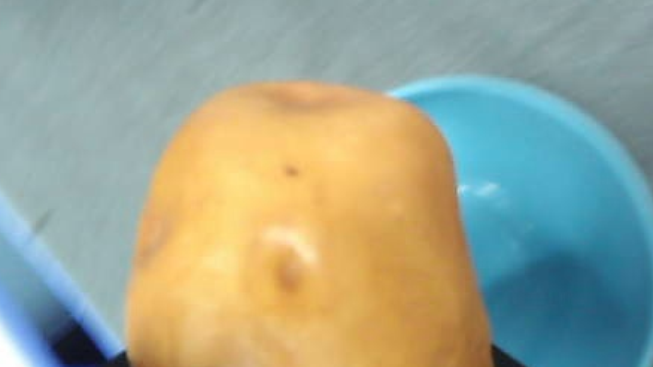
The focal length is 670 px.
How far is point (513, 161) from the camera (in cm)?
23.6
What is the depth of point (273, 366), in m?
0.085
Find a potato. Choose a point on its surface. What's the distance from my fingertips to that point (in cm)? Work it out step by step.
Where the fingertips would meet: pixel (321, 348), depth ~ 13.4 cm
Potato: pixel (306, 333), depth ~ 8.6 cm
Forward = object depth - fingertip depth = 8.6 - 13.4 = -4.8 cm
Right of the fingertips ~ -0.2 cm
Down from the fingertips ~ -1.1 cm
Total distance = sqrt(forward**2 + right**2 + down**2) = sqrt((-4.8)**2 + (-0.2)**2 + (-1.1)**2) = 4.9 cm
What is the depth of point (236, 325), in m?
0.087
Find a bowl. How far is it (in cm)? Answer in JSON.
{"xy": [571, 252], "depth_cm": 23.9}
